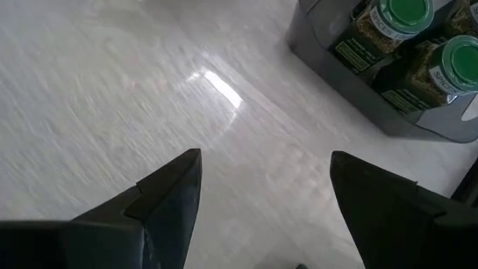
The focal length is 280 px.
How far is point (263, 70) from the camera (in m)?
0.315
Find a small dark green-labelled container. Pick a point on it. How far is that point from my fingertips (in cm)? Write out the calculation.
Where the fingertips would meet: pixel (268, 160), depth ≈ 10.9 cm
Small dark green-labelled container: pixel (446, 71), depth ≈ 20.8 cm
Ahead = object depth - fingertip depth = 20.8 - 10.9 = 9.9 cm
Right of the fingertips ≈ 14.2 cm
Down from the fingertips ≈ -4.9 cm
Distance = √(ahead² + right² + down²) = √(9.9² + 14.2² + (-4.9)²) = 18.0 cm
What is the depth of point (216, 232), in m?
0.280
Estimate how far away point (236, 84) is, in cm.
30.9
